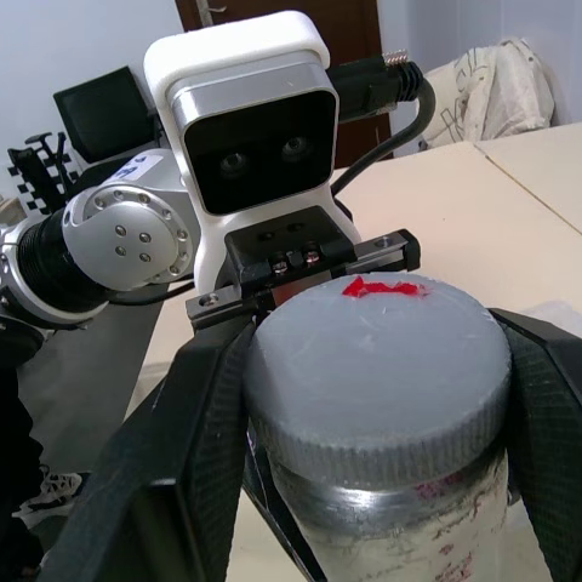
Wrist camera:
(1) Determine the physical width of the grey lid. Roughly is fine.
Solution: 44 millimeters
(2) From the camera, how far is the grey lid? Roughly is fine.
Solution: 77 millimeters
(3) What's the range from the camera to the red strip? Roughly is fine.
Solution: 97 millimeters
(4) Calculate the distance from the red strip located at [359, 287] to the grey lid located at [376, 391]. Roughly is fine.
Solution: 26 millimeters
